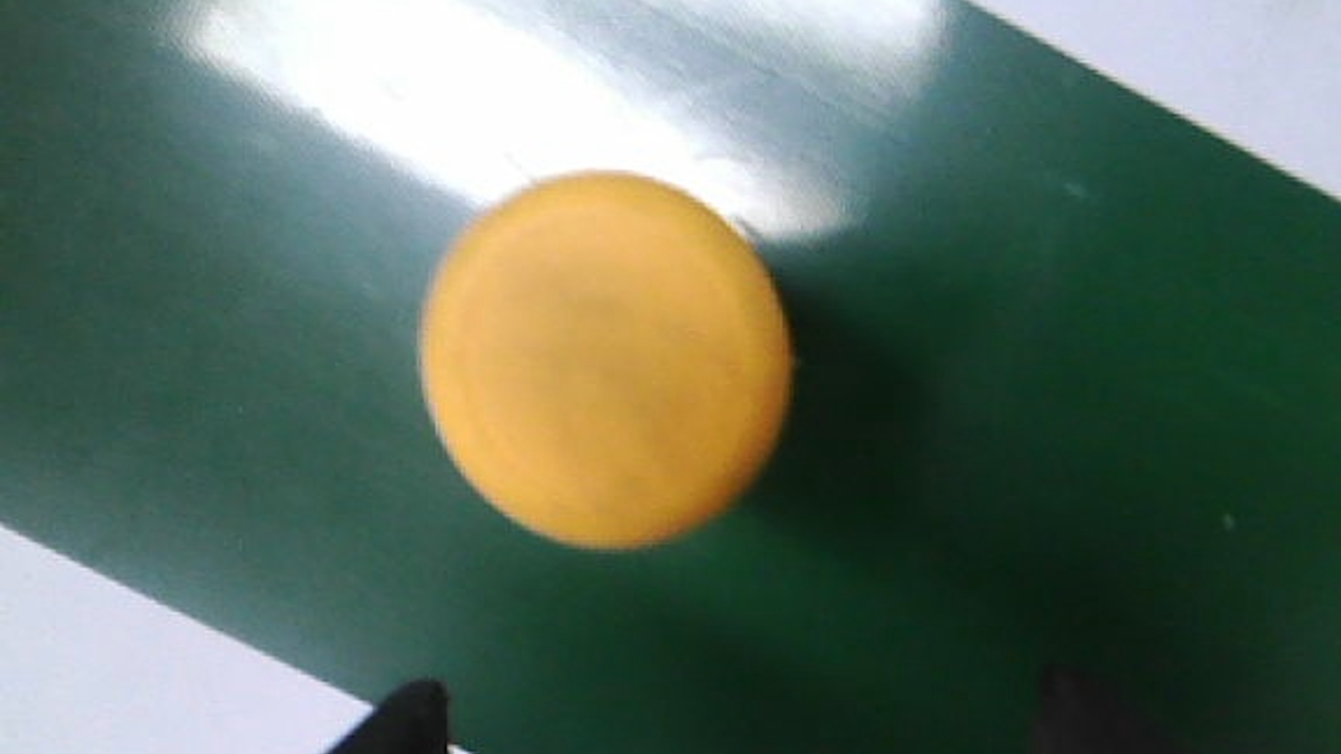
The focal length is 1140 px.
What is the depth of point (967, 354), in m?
0.191
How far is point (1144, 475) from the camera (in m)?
0.194
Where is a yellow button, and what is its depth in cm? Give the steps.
Pixel: (608, 347)
Edge pixels: (524, 195), (690, 528)
Size in pixels = sqrt((690 - 524)^2 + (528 - 195)^2) = 372 px
Physical size ≈ 3.9 cm
Distance = focal length * physical size / size in pixels = 1140 * 3.9 / 372 = 12.0 cm
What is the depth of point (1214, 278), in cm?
18.9
